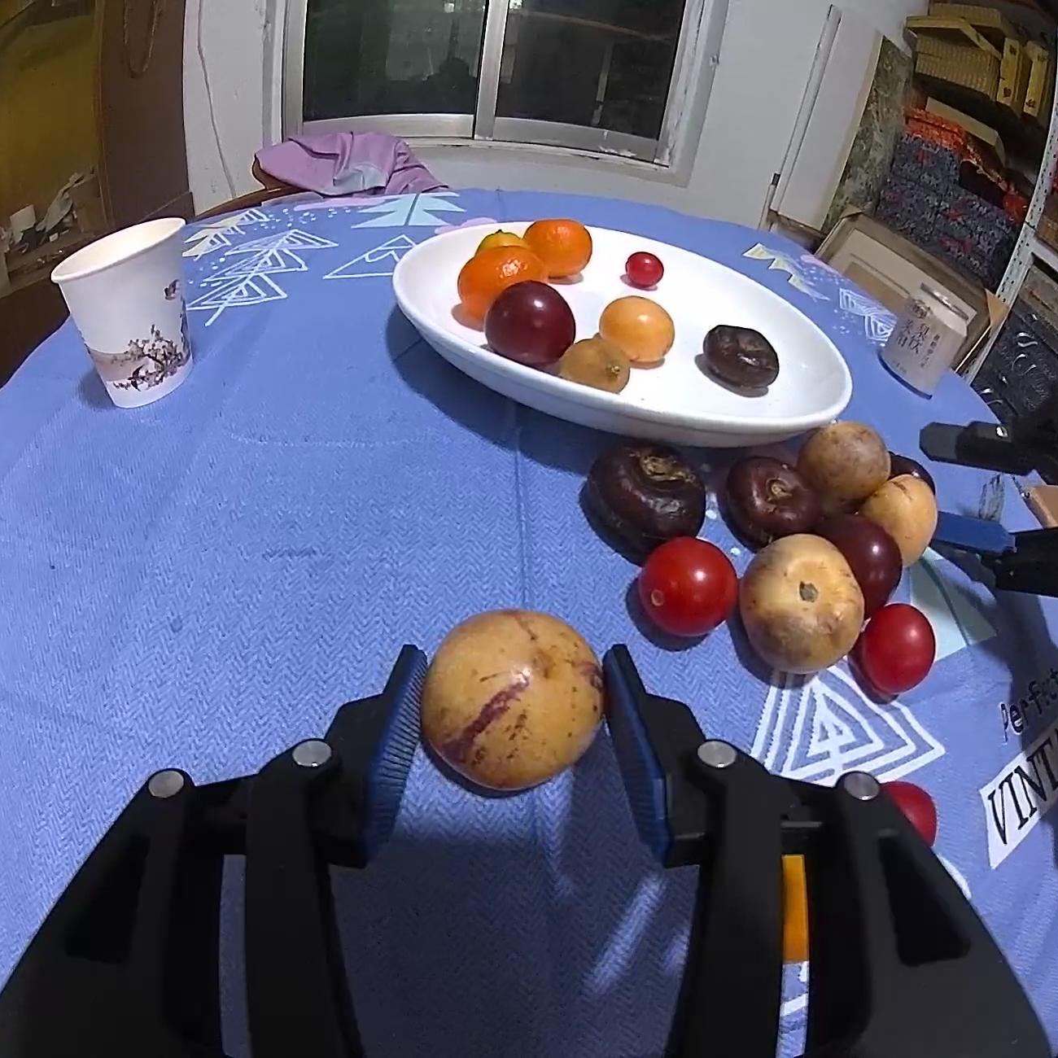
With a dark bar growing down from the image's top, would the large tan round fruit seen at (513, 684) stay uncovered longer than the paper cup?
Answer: yes
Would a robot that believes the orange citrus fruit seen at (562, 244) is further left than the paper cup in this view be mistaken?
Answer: yes
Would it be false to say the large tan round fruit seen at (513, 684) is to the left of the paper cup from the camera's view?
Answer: yes
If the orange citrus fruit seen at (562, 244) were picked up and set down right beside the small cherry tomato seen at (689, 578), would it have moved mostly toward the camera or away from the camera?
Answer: toward the camera
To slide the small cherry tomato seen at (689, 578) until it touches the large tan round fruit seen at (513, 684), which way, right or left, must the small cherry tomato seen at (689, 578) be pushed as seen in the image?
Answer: left
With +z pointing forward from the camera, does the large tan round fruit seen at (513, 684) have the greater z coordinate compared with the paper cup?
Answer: no
